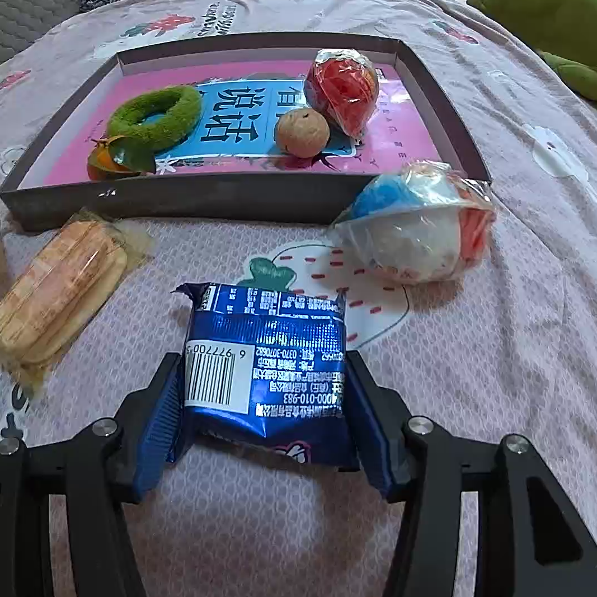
### In a horizontally flipped copy of this photo, is the blue snack packet at (267, 362) to the right or left of the blue-and-white wrapped ball?
A: left
B: right
B

### To touch the blue-and-white wrapped ball and then the blue snack packet at (267, 362), should the gripper travel to the left or right?
A: left
B: right
A

